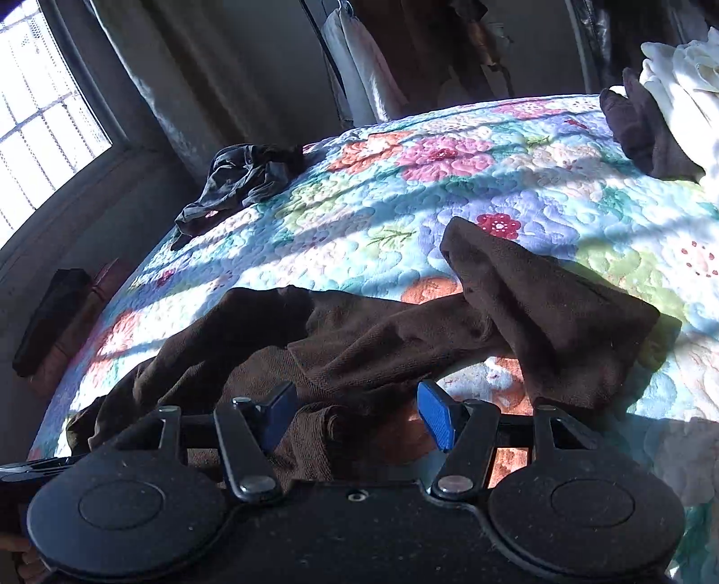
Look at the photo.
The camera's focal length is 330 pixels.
Q1. Tell me how far into the scene point column 525, row 197 sits, measured from the camera. Roughly is fine.
A1. 310 millimetres, roughly.

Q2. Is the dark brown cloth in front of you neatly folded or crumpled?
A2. It is crumpled and lying loosely across the bed.

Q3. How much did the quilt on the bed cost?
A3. I can't tell from a photo.

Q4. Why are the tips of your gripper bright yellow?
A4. The tips of my gripper are blue, not yellow.

Q5. Which is farther out, point column 548, row 376 or the quilt located at column 450, row 179?
A5. The quilt located at column 450, row 179 is deeper.

Q6. Is point column 69, row 289 nearer than 200 millimetres to the camera or not?
A6. no

